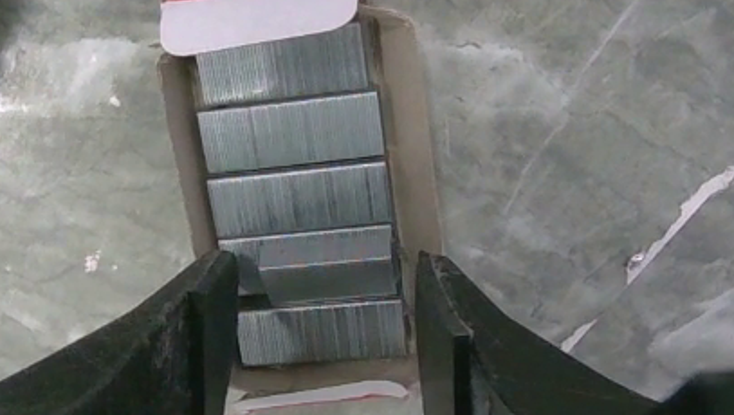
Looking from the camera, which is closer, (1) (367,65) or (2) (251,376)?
(1) (367,65)

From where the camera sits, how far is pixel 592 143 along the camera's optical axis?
0.15 meters

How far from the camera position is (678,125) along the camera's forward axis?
150 mm

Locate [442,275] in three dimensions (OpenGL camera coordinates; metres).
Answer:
(0.012, -0.011, -0.126)

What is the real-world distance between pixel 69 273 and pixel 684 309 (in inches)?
5.09

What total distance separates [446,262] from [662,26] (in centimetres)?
6.0

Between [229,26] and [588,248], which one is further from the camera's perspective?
[588,248]

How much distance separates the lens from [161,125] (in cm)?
15.4

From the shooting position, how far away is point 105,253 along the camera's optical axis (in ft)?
0.54

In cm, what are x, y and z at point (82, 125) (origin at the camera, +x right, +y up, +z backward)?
(-5.7, 1.6, -15.4)

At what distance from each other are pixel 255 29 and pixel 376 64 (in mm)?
25

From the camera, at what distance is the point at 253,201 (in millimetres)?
150

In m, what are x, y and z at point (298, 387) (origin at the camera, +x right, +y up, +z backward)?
(-0.015, -0.038, -0.168)

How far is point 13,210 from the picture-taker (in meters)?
0.16

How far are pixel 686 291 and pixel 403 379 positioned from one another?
0.06 meters

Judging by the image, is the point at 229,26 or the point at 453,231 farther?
the point at 453,231

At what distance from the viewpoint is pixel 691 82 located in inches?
5.79

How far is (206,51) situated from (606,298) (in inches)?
3.73

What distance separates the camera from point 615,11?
143mm

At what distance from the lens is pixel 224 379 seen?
0.454 ft
